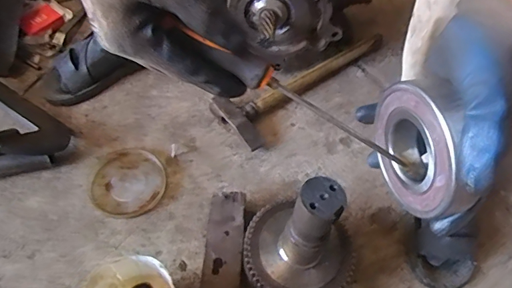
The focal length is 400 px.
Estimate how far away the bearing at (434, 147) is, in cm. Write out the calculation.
Edge pixels: (406, 81), (438, 217)
Physical span ≈ 10.9 cm
Span in the image = √((438 - 406)² + (217 - 81)²) = 140 px
Distance from the camera = focal length · physical span / span in the image = 400 · 10.9 / 140 = 31.1 cm
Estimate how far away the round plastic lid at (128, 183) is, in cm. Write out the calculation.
Edge pixels: (90, 183), (166, 183)
Physical span ≈ 12.0 cm
Span in the image = 166 - 90 = 76 px
Distance from the camera = focal length · physical span / span in the image = 400 · 12.0 / 76 = 63.2 cm
